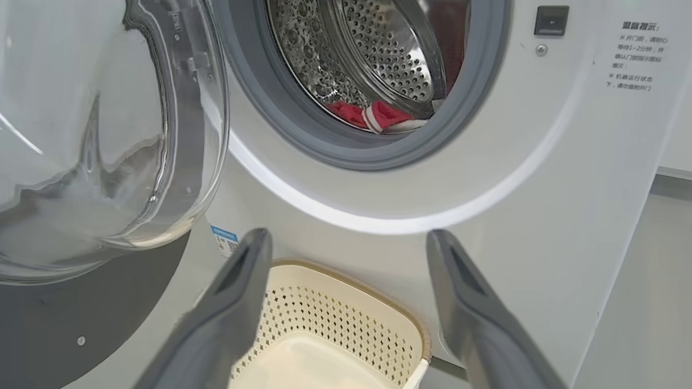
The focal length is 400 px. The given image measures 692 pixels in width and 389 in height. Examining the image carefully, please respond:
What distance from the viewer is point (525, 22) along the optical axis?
0.34m

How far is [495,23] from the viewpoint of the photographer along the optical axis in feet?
1.12

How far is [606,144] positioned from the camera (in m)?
0.33

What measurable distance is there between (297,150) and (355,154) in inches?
3.46

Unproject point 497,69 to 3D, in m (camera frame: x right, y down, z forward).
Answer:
(0.132, -0.109, 0.363)

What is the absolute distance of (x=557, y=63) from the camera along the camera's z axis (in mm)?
336

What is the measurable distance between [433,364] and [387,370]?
8.3cm

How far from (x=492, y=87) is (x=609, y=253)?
188 millimetres

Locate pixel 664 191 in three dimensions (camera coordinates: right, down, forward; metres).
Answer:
(0.723, -0.006, 0.907)

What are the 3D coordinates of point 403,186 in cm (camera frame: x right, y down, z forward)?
(6.6, -0.9, 46.7)

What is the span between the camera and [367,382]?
0.55 m

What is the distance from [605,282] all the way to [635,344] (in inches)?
12.26

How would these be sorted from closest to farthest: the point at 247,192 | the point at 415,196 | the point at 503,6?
the point at 503,6 < the point at 415,196 < the point at 247,192

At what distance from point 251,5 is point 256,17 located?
1.7 centimetres

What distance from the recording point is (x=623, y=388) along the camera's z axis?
20.57 inches

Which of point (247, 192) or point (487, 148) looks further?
point (247, 192)

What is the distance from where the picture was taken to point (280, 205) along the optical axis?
560 mm

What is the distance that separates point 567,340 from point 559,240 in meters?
0.14

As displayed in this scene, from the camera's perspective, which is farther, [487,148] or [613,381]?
[613,381]

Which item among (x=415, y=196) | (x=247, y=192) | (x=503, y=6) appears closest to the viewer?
(x=503, y=6)

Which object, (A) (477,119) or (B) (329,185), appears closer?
(A) (477,119)

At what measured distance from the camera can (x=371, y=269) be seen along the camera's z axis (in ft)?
1.75

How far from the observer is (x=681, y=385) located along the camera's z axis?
0.52m
